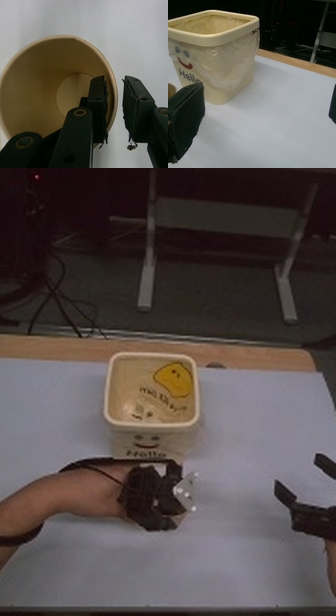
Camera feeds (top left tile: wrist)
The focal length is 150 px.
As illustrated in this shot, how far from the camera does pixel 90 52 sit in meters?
0.086

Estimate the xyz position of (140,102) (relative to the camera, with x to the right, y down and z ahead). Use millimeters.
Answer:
(27, 9, 71)

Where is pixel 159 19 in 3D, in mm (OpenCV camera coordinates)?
(85, -72, 162)

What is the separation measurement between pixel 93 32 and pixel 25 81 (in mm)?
105

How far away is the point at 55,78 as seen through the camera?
14.7cm

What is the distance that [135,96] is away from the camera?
77 mm

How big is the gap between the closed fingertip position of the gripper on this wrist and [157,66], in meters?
0.079

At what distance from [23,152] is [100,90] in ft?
0.147

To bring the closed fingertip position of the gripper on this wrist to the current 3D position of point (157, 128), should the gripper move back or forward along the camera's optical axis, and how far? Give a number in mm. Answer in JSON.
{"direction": "back", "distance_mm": 47}

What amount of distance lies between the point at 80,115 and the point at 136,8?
0.504ft

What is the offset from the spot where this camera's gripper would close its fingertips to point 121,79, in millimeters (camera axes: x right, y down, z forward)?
(20, -7, 54)

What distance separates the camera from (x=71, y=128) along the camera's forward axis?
0.202ft

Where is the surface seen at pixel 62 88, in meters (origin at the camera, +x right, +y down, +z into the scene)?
(-0.023, 0.005, 0.169)

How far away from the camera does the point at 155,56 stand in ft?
0.525

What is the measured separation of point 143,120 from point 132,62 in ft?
0.335

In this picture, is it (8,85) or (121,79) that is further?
(121,79)

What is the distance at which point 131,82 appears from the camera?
0.296ft

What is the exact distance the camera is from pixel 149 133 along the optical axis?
0.075 meters

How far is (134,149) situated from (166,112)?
0.105 metres

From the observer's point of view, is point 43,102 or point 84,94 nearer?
point 43,102

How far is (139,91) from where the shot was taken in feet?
0.262

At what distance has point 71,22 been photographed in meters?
0.179

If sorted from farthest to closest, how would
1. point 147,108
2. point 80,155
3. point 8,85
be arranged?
1. point 8,85
2. point 147,108
3. point 80,155

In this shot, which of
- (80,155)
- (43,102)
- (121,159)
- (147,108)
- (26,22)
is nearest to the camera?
(80,155)

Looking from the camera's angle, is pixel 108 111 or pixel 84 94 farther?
pixel 84 94

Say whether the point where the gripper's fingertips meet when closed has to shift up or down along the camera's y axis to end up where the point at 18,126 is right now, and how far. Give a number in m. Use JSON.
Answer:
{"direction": "down", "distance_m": 0.022}
